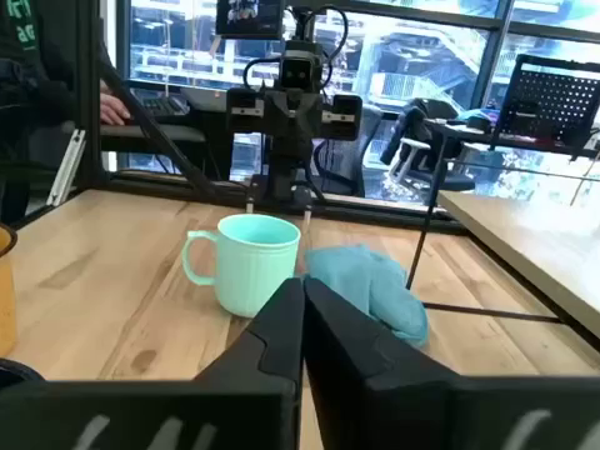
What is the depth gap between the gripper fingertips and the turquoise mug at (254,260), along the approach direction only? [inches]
10.2 inches more.
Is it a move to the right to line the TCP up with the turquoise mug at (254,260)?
no
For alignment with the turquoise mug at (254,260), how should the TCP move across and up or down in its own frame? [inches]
Move 1.0 inches to the left and 4.4 inches down.
